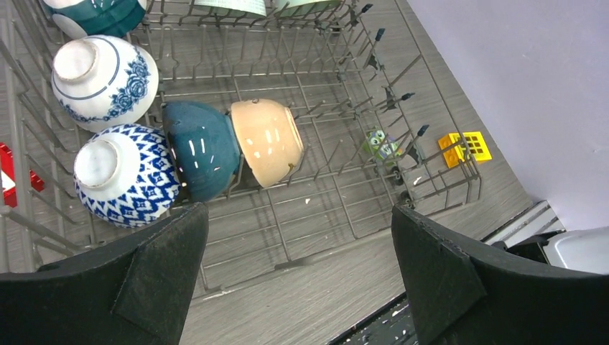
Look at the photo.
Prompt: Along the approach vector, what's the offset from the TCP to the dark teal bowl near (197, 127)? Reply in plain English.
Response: 0.16 m in the pointing direction.

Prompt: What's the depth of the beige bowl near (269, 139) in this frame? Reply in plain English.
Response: I'd say 0.36 m.

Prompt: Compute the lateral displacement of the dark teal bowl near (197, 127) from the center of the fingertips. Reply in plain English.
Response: Probably 0.11 m to the left.

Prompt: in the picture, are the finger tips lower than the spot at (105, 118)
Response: Yes.

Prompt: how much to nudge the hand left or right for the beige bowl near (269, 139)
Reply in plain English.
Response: 0.04 m to the left to line up with the beige bowl near (269, 139).

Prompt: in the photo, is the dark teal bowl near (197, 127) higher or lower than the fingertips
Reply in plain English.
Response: The dark teal bowl near (197, 127) is higher in the photo.

